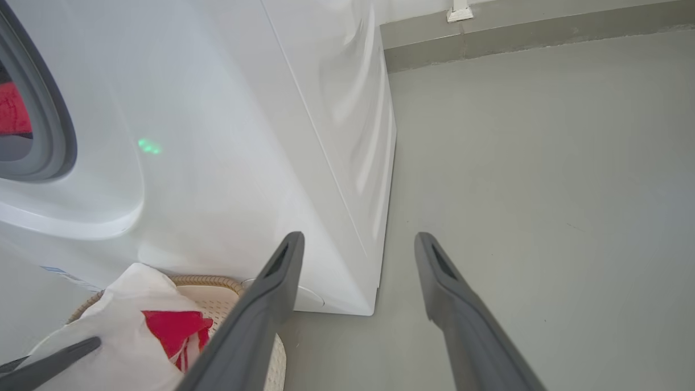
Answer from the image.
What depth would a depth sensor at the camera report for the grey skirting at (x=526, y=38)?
Estimated at 0.797 m.
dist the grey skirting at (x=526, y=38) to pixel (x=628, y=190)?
Roughly 0.585 m in a straight line.
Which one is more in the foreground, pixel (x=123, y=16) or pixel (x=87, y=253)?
Looks like pixel (x=123, y=16).
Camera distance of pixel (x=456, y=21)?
0.922 m from the camera.
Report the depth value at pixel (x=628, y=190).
About 0.407 m.
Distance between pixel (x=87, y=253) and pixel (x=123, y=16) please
roughly 0.364 m
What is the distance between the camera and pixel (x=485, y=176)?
0.519 m.
